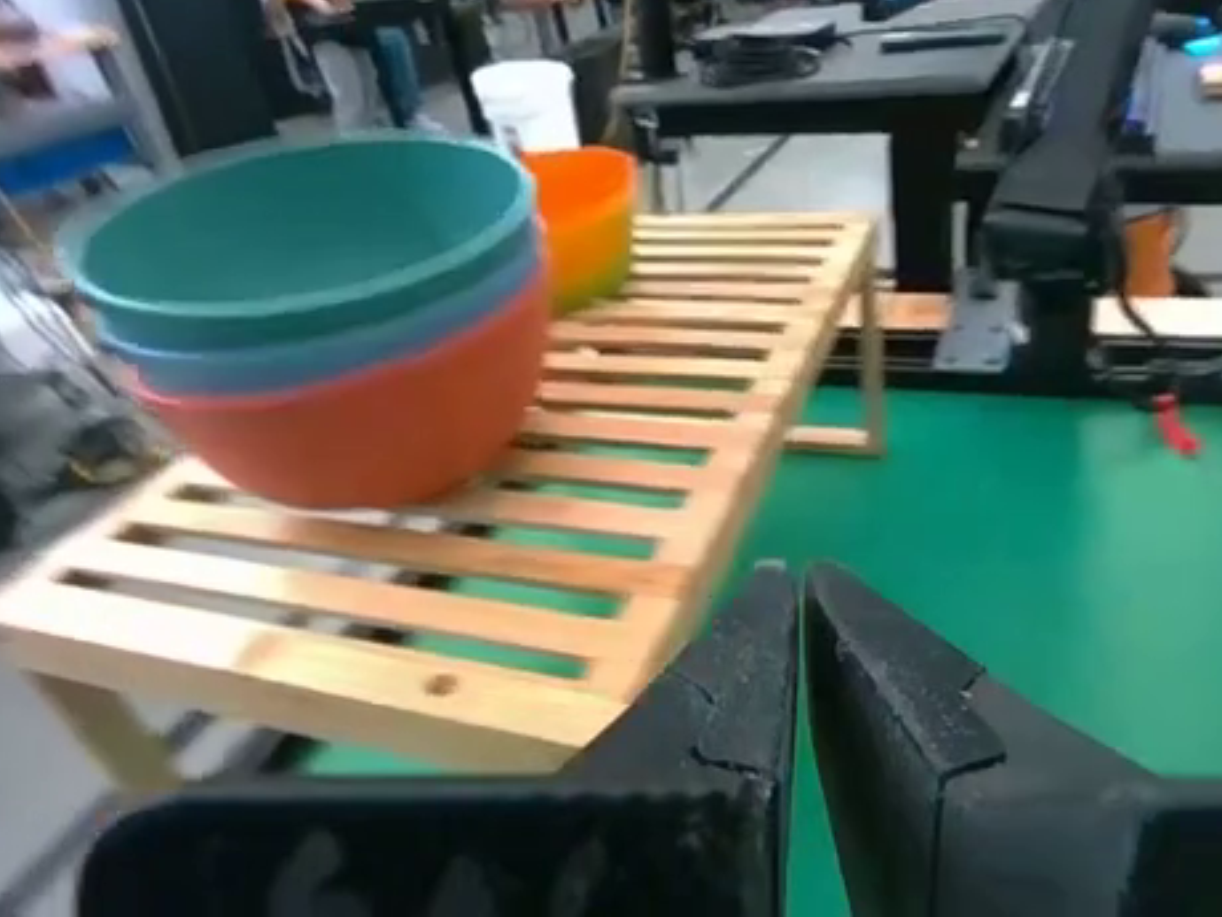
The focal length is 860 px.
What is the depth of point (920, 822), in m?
0.062
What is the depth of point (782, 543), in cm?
53.5
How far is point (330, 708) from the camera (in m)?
0.249
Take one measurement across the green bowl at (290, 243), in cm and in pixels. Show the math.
True span ≈ 13.7 cm
Opposite edges: (64, 269), (533, 211)
Apparent span = √((533 − 64)² + (269 − 211)²) = 473 px
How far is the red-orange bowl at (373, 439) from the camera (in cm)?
27.4
